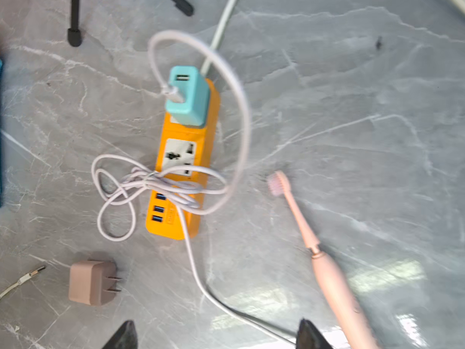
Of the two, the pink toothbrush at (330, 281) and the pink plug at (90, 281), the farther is the pink plug.
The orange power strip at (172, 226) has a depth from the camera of 26cm.
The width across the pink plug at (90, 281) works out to 5cm.
